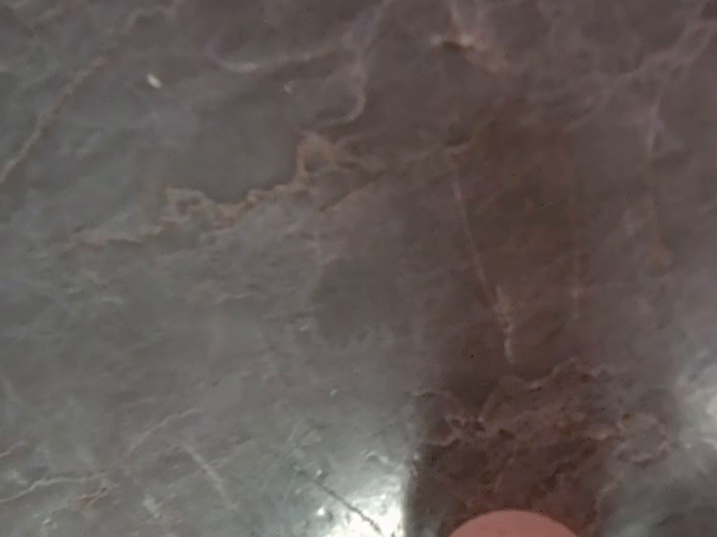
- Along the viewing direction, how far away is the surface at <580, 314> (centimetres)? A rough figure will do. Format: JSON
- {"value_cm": 8}
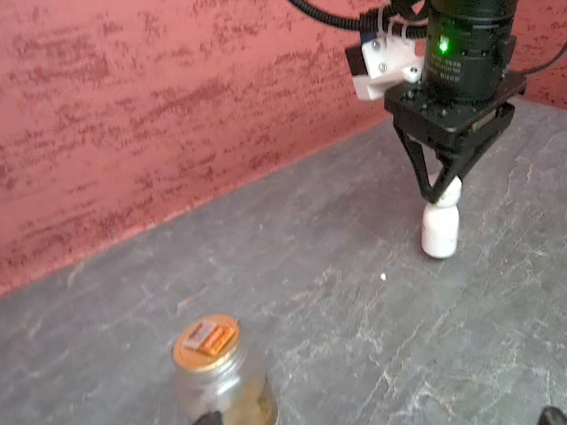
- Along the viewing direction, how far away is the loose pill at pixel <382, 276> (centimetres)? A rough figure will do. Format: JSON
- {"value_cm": 41}
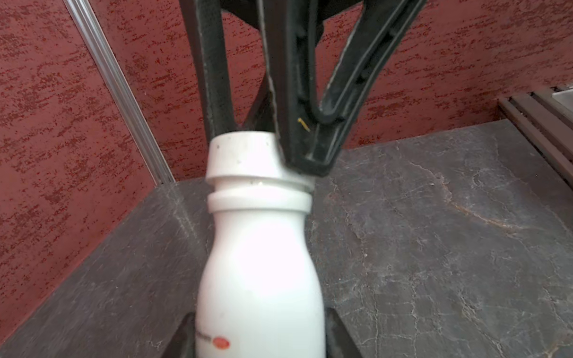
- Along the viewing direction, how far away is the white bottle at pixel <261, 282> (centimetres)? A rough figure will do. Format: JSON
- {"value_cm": 8}
